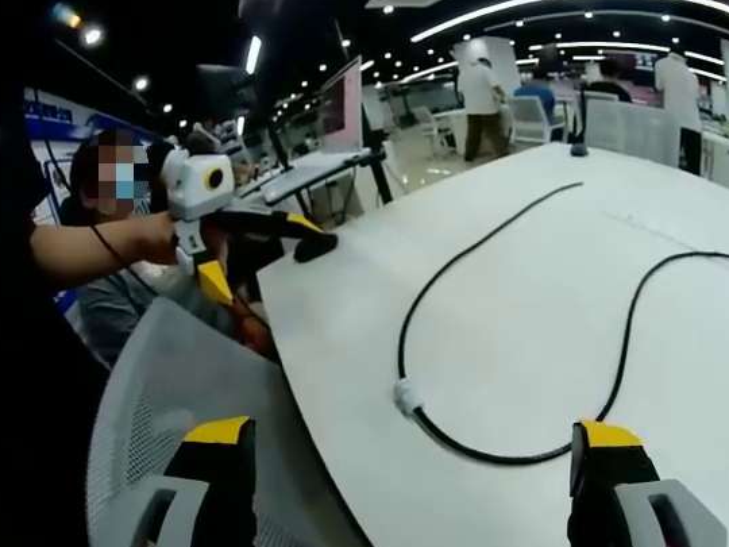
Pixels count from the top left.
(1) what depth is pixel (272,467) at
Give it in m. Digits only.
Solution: 0.216
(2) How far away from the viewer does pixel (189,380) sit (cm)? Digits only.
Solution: 24.7
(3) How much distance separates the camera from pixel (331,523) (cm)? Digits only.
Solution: 16.8
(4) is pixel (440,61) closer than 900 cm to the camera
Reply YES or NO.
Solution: YES
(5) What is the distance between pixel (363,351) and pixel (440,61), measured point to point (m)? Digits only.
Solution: 6.445
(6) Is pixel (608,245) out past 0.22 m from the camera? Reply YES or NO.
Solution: YES
